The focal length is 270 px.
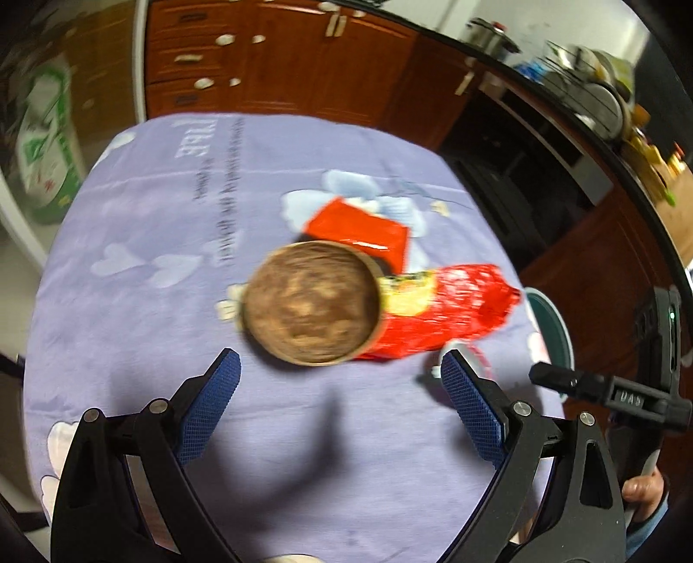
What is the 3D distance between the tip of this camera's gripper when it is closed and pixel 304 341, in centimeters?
6.6

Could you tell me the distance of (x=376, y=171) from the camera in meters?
0.35

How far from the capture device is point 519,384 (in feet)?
0.77

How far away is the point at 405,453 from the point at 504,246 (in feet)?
2.50

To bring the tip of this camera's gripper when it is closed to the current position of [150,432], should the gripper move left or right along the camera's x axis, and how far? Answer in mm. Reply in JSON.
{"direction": "left", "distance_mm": 54}

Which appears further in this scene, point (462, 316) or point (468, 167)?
point (468, 167)

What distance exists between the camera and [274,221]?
249 mm

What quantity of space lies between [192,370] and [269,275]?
0.309ft

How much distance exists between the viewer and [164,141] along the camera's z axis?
267mm

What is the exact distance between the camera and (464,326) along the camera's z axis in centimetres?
23.8

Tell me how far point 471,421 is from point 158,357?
0.638 feet

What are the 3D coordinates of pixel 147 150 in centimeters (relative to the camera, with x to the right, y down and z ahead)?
(-25.2, -17.2, 25.1)

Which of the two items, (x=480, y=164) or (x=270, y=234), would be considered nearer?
(x=270, y=234)

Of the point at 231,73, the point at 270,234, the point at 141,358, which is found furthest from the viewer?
the point at 231,73

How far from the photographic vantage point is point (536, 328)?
0.29 meters

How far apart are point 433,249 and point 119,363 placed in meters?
0.33

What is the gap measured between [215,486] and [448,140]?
114.0 cm

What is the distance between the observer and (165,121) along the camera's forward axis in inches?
11.50

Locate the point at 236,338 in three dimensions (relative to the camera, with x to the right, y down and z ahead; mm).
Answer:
(-75, 42, 182)

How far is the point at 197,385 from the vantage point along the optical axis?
0.256 feet

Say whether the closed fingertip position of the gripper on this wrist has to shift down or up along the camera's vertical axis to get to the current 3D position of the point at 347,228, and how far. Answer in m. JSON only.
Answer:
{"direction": "up", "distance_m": 0.083}

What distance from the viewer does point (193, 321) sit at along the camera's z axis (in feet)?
0.58

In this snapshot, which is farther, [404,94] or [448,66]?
[404,94]

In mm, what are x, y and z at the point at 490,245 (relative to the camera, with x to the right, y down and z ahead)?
(224, -53, 347)

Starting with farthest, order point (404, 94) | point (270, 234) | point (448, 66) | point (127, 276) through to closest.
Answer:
point (404, 94), point (448, 66), point (270, 234), point (127, 276)

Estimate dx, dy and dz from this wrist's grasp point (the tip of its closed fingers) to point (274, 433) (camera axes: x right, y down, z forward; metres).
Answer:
(-0.044, 0.068, 0.025)

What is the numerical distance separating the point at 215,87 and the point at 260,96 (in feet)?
0.77
